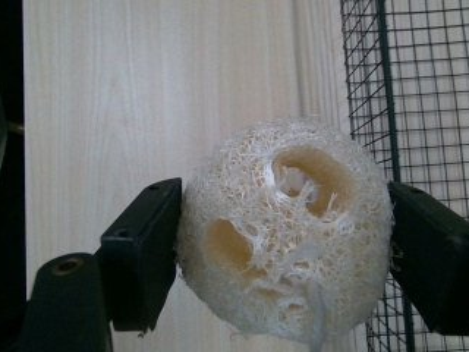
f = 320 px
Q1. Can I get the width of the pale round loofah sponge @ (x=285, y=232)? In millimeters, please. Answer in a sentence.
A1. The pale round loofah sponge @ (x=285, y=232) has a width of 55 mm.

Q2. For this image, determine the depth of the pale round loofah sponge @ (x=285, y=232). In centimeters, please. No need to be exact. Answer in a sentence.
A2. In this image, the depth of the pale round loofah sponge @ (x=285, y=232) is roughly 8 cm.

